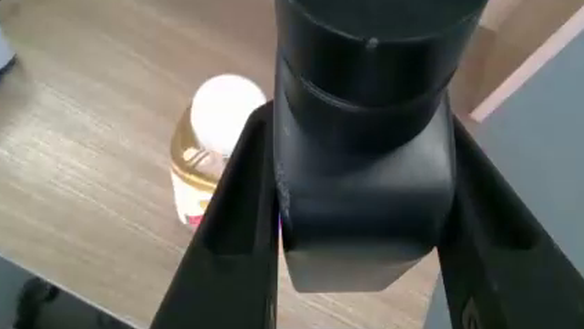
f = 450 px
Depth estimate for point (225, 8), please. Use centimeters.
roughly 49.9 centimeters
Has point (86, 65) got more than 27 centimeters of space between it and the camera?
yes
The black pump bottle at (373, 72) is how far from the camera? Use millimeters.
roughly 57 millimeters
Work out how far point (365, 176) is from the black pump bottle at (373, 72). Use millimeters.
roughly 30 millimeters
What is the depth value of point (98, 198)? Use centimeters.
roughly 38.3 centimeters
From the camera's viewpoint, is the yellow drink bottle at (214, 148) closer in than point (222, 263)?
no
